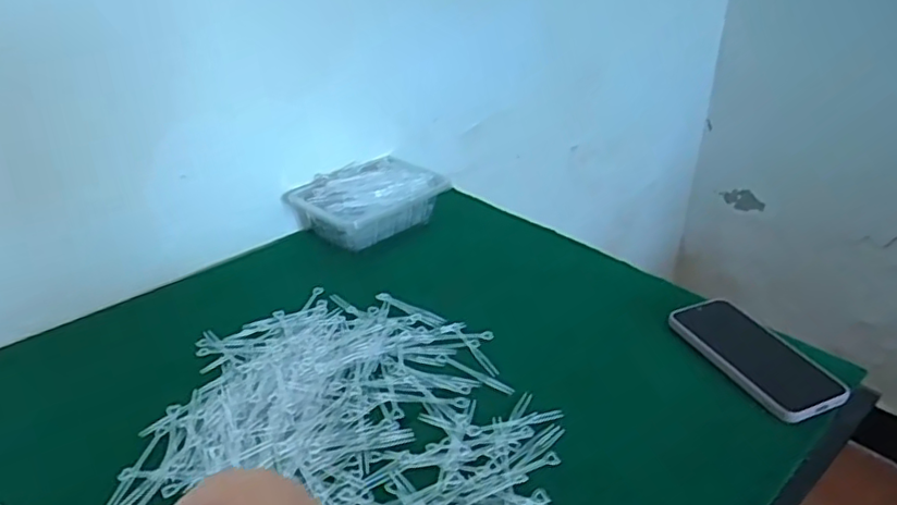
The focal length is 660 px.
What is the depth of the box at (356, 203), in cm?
84.3
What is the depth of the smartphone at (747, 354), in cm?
62.1
